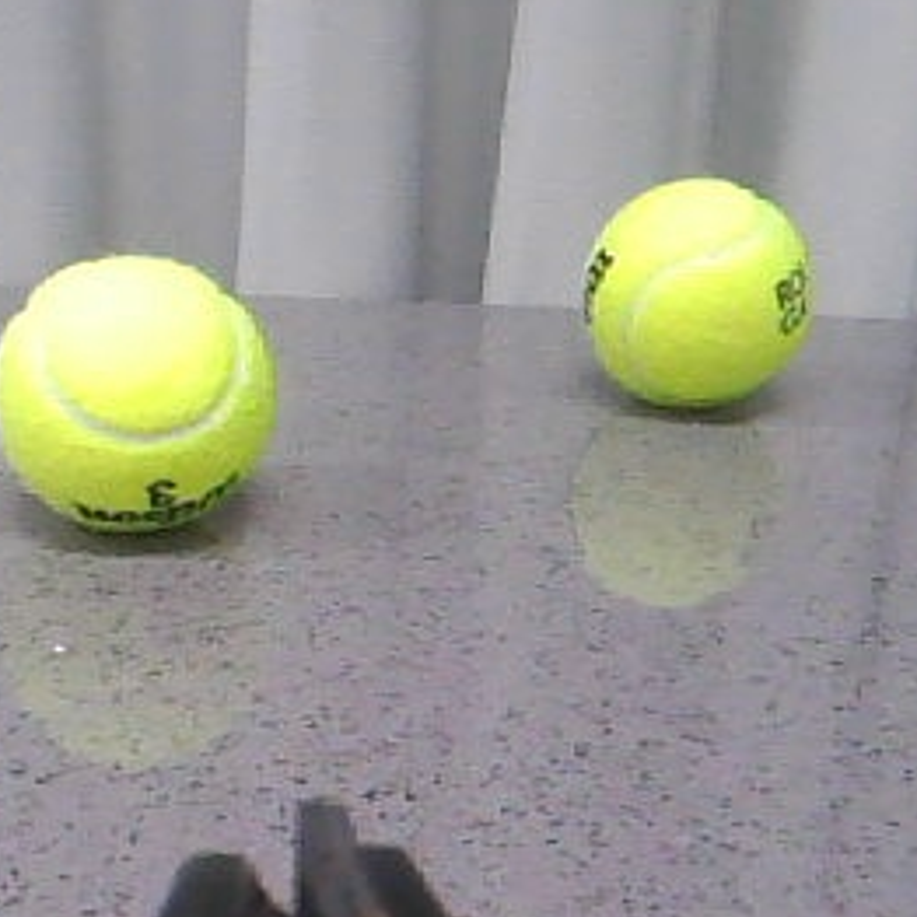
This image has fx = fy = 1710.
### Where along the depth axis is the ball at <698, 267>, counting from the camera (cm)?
47.6 centimeters

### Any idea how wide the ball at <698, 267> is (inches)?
2.5 inches

